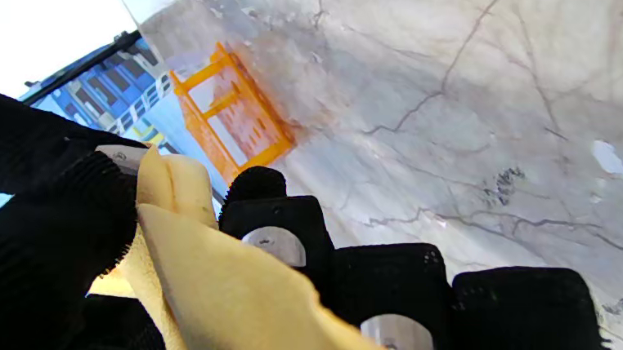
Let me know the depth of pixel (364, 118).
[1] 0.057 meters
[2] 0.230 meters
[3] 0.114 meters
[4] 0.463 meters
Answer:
2
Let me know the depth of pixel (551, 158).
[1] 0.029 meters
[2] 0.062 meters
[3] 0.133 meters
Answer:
3
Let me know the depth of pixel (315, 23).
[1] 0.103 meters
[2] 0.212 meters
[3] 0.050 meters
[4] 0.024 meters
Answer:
2
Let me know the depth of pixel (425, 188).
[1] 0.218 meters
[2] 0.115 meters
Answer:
1
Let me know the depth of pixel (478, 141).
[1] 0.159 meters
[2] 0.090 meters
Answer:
1
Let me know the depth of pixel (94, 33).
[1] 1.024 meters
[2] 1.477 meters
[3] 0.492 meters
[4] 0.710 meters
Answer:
1
